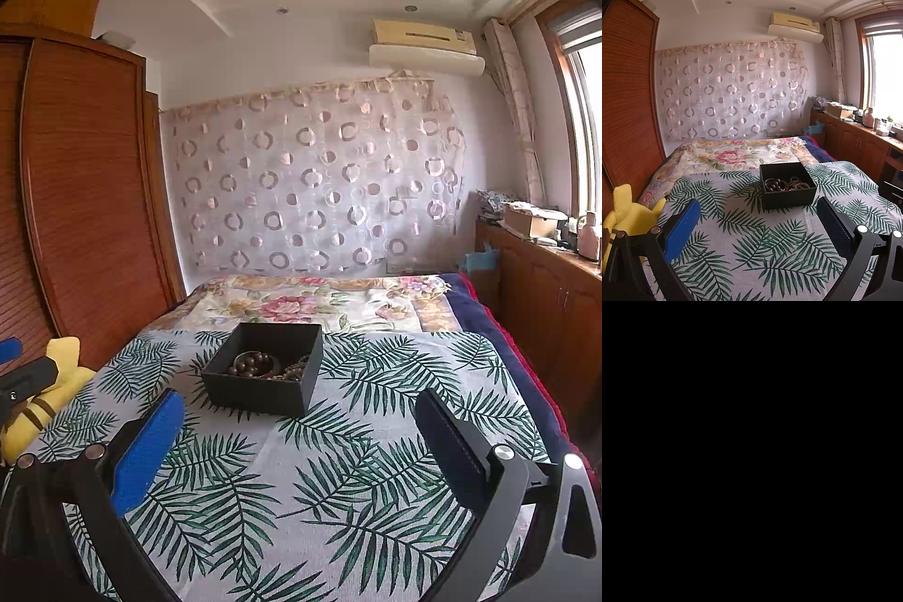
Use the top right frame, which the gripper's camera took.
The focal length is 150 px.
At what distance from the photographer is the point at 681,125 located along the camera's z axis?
6.623 feet

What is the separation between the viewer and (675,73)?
5.583ft

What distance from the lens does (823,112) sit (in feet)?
6.300

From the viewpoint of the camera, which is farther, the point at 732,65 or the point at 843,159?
the point at 732,65

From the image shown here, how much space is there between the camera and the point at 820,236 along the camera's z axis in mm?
241

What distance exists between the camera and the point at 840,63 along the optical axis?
1.610 meters

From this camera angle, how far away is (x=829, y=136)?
1.803 meters

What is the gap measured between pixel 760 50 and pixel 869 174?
2.133 m

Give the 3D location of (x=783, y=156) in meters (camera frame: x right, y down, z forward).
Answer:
(0.266, 0.053, 1.213)

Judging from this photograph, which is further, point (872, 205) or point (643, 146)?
point (643, 146)

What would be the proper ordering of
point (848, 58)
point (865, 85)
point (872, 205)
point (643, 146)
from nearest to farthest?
point (872, 205) → point (643, 146) → point (865, 85) → point (848, 58)

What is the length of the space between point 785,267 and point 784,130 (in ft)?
7.195

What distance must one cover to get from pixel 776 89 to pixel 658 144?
1.735m

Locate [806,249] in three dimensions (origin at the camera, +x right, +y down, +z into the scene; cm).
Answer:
(10.4, 19.2, 22.0)

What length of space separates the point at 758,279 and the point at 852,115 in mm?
2012

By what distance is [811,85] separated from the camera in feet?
6.749

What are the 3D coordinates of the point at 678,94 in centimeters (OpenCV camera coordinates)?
(-109.4, -83.8, 183.6)

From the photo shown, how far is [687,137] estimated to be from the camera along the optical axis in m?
2.106

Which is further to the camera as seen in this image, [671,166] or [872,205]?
[671,166]

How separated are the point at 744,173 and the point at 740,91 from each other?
69.45 inches

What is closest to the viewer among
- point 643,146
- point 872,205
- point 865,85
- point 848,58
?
point 872,205

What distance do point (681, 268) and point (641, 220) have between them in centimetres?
39.4

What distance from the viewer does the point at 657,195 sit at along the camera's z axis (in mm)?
660
